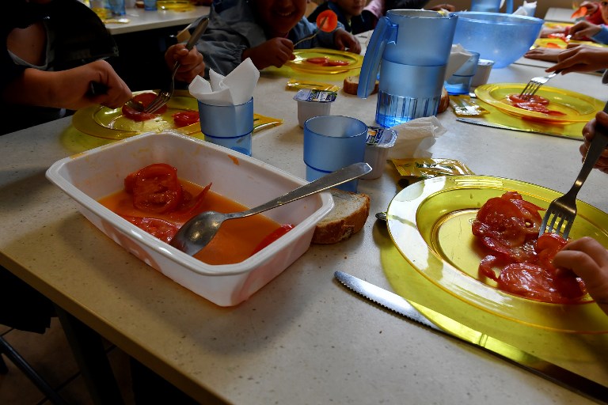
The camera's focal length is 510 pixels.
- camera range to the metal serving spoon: 47 cm
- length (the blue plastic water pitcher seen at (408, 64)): 17 cm
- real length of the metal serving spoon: 20 cm
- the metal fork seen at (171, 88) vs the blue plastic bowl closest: The metal fork
